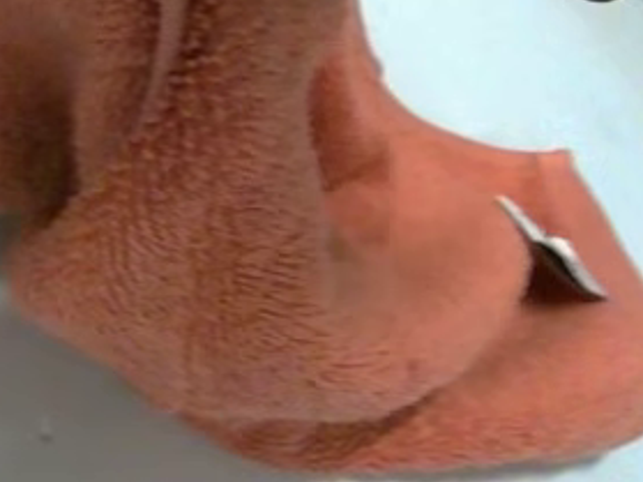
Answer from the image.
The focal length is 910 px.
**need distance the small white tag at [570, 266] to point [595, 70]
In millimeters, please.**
272mm

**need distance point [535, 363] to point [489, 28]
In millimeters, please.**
274mm

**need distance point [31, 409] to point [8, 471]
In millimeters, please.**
14mm

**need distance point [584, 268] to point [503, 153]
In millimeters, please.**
72mm

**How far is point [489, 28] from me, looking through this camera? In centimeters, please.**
49.6cm

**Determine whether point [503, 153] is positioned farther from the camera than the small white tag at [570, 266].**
yes

